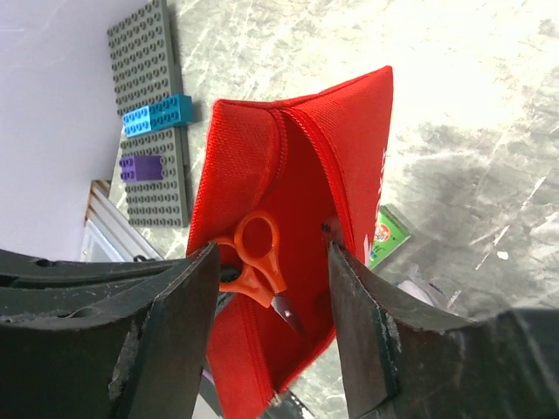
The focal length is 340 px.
Q1. Hey, which is nearer the camera, the surface at (545, 203) or the surface at (396, 64)?
[a] the surface at (545, 203)
[b] the surface at (396, 64)
A1. [a]

Q2. Estimate how far from the lens the surface at (389, 362) is.
[a] 3 cm
[b] 6 cm
[c] 2 cm
[d] 11 cm
A2. [b]

Q3. Is the surface at (177, 14) more in the foreground than the surface at (224, 165)?
[a] Yes
[b] No
A3. [b]

Q4. For this image, determine the depth of the surface at (507, 102).
[a] 24 cm
[b] 69 cm
[c] 49 cm
[d] 34 cm
A4. [a]

Q5. How far would I have to move to get from the surface at (389, 362) to the surface at (545, 203) in a straight line?
[a] 24 cm
[b] 90 cm
[c] 46 cm
A5. [a]

Q6. What depth does the camera see the surface at (115, 256) at?
[a] 59 cm
[b] 127 cm
A6. [a]

Q7. Q: distance between the surface at (224, 165) and the surface at (177, 14)?
[a] 41 cm
[b] 79 cm
A7. [a]

